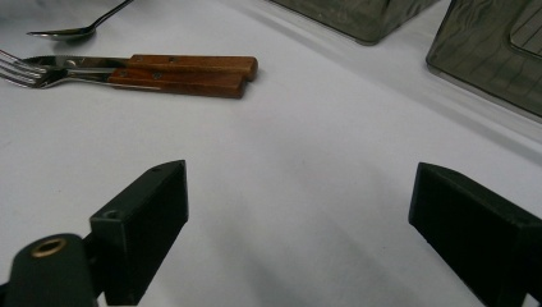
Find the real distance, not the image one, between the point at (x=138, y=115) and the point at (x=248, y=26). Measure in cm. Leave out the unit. 12.3
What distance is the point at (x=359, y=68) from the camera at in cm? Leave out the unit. 19.5
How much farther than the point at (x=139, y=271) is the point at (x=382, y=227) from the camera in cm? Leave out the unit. 6.5
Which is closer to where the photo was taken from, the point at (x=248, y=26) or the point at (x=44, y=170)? point at (x=44, y=170)
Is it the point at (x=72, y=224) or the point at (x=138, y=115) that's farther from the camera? point at (x=138, y=115)
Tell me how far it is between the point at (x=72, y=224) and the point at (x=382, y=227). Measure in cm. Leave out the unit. 15.2
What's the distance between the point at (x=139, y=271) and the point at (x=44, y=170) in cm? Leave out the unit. 14.3
